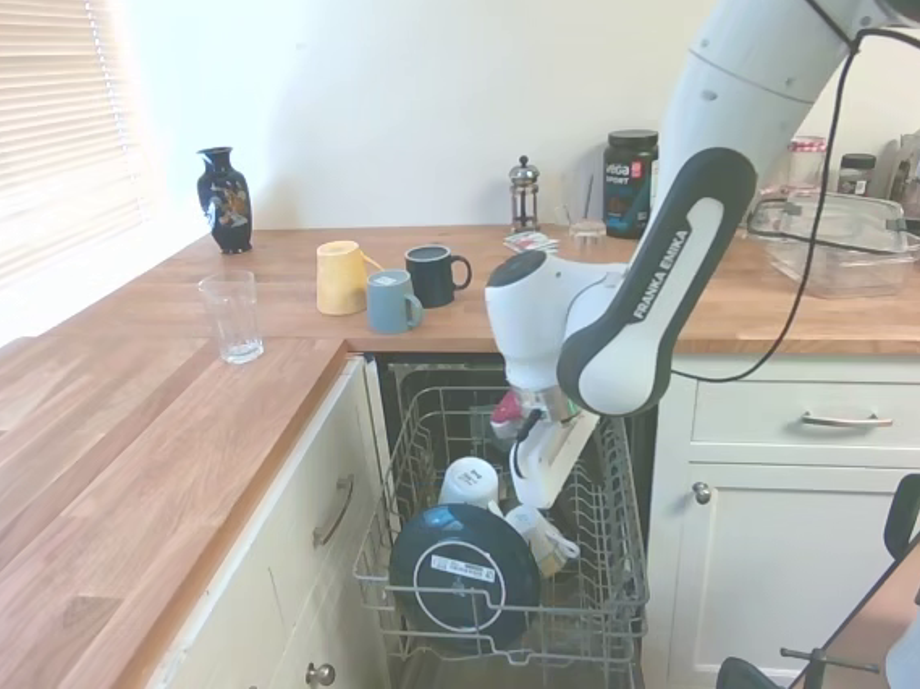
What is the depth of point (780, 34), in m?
0.467
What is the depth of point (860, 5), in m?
0.461
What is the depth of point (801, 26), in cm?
46.2
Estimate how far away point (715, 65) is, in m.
0.496
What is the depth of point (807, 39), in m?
0.466
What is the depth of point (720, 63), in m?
0.493
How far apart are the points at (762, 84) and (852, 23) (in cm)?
7.2
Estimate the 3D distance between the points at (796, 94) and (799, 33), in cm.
4.5
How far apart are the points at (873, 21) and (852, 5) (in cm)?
1.9
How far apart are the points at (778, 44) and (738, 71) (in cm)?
3.1
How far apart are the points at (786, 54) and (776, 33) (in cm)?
1.7
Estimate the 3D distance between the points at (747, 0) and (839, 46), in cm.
7.6
